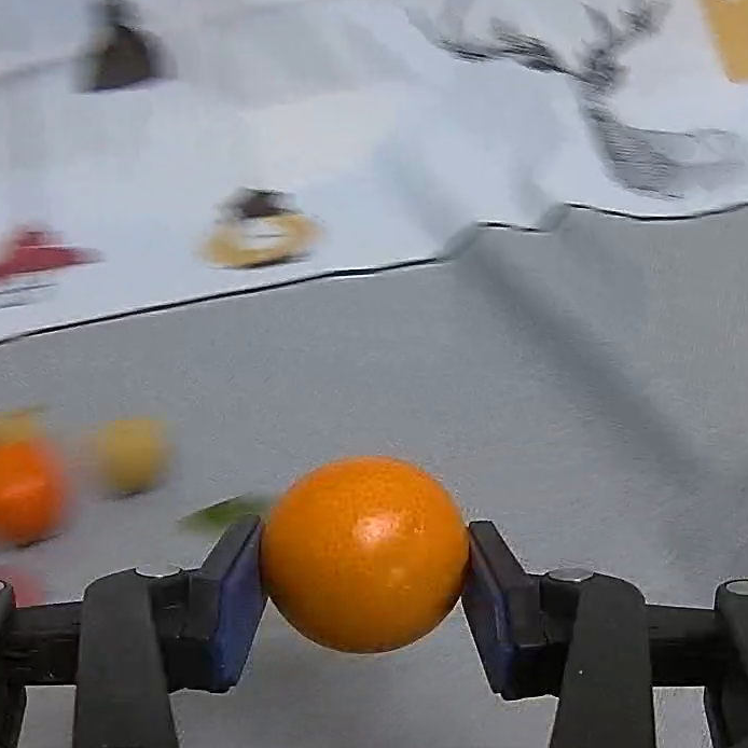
estimated width of the orange at pixel [364, 549] (mm): 33
